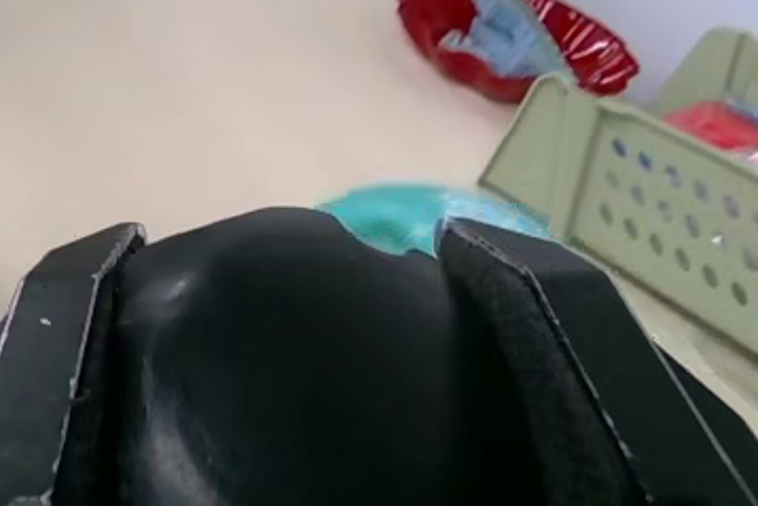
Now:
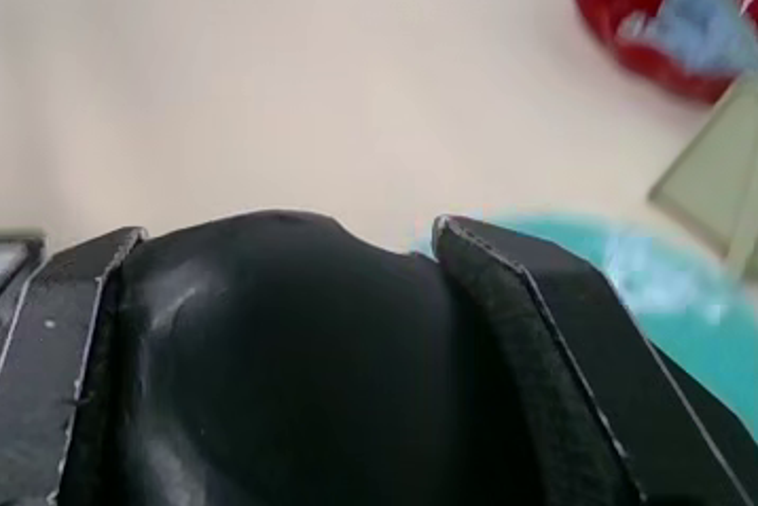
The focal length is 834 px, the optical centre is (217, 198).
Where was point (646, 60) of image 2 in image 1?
[466, 66]
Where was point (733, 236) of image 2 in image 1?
[551, 208]
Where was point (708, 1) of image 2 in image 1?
[512, 14]
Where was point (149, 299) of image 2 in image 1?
on the gripper
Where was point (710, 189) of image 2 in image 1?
[528, 168]
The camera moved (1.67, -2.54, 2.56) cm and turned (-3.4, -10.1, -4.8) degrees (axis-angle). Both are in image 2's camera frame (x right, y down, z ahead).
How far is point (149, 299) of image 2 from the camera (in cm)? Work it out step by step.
In image 1: it moves with the camera, so can't triangulate
Depth by eye ≈ 7.7 cm
